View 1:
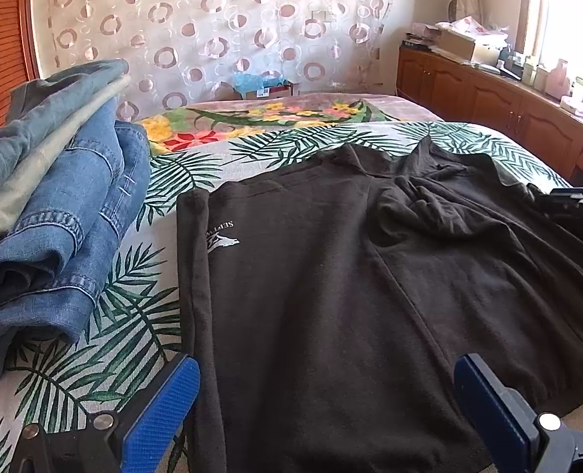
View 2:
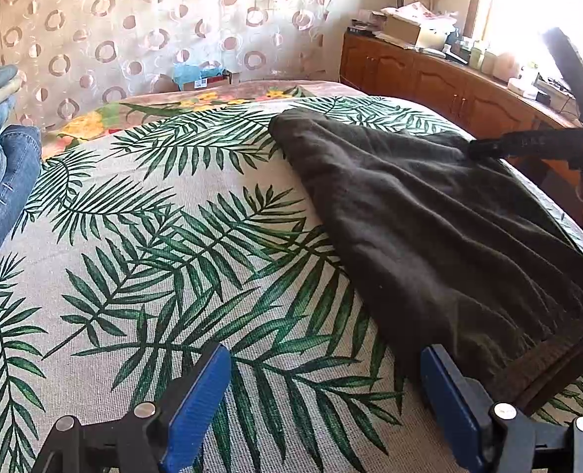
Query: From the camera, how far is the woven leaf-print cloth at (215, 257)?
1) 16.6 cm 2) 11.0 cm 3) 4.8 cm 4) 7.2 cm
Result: 1
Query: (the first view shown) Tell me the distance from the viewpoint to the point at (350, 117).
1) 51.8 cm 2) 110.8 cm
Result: 2
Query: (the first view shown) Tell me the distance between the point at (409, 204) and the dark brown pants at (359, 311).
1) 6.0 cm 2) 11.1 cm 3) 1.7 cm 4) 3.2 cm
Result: 2
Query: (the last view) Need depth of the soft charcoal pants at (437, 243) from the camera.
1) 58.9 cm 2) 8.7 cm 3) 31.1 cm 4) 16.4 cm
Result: 4
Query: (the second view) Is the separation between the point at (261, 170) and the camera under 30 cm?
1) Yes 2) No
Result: 1
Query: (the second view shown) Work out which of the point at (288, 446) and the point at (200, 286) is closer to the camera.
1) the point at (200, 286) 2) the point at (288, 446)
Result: 2
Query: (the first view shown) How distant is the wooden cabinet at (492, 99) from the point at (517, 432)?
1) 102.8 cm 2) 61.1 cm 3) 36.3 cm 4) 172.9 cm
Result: 4
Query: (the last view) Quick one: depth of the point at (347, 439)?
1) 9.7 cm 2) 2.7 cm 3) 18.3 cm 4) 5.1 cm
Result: 1
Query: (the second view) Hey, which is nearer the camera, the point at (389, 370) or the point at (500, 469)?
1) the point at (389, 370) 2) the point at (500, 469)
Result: 2
